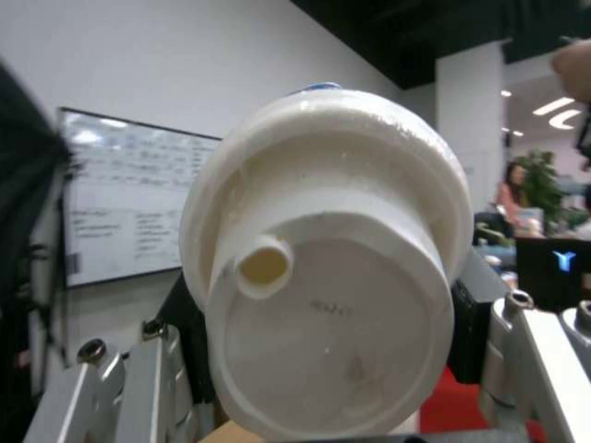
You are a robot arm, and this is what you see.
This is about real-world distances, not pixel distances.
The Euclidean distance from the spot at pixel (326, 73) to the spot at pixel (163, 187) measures 2.93 metres.
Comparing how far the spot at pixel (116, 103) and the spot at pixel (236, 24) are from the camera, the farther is the spot at pixel (236, 24).
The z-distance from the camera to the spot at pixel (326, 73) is 4.47 metres.
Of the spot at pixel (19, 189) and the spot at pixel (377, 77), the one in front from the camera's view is the spot at pixel (19, 189).
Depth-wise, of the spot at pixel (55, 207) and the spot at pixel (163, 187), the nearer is the spot at pixel (55, 207).
